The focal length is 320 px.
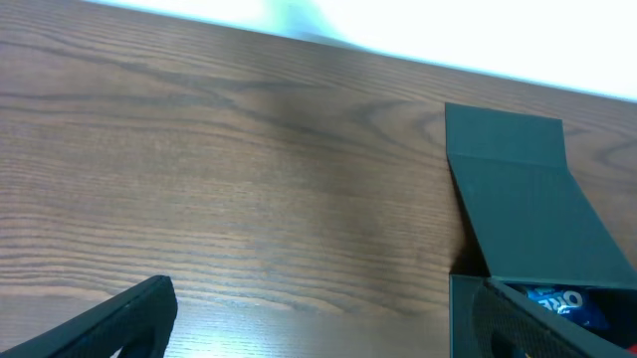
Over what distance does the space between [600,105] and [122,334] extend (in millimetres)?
696

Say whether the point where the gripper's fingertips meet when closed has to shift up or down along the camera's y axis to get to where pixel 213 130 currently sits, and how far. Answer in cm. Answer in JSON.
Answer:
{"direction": "up", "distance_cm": 9.4}

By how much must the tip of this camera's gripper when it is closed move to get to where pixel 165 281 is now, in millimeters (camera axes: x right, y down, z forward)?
(-43, -4, -4)

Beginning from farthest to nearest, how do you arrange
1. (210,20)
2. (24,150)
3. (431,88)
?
(431,88), (210,20), (24,150)

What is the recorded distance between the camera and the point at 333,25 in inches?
17.79

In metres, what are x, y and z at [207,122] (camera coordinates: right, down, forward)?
(-0.142, -0.071, 0.404)

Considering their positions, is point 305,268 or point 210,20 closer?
point 305,268

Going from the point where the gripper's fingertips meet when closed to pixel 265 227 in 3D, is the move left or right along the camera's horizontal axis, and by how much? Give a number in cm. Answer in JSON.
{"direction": "left", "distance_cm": 6.6}

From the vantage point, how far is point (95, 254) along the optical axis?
353mm

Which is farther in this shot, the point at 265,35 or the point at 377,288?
the point at 265,35

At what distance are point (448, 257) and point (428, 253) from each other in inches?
1.13

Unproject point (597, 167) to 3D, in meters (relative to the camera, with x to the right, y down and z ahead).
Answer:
(0.431, -0.018, 0.498)

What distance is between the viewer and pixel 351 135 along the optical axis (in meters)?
0.435

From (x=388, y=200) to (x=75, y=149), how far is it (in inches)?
15.07

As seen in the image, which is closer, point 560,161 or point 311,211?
point 311,211

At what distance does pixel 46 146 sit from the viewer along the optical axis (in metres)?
0.366

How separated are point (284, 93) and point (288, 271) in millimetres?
229

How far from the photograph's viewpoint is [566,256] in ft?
1.231

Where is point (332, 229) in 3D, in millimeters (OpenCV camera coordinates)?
(15, 62, 405)

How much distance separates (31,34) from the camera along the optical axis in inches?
15.25

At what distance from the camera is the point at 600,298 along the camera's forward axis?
0.412 metres

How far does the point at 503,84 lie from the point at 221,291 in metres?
0.501

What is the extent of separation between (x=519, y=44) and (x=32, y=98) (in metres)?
0.637

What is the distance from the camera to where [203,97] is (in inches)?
16.11

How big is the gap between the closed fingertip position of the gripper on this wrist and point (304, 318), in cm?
31.2

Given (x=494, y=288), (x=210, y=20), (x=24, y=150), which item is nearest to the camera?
(x=494, y=288)

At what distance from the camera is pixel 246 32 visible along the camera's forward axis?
0.438 meters
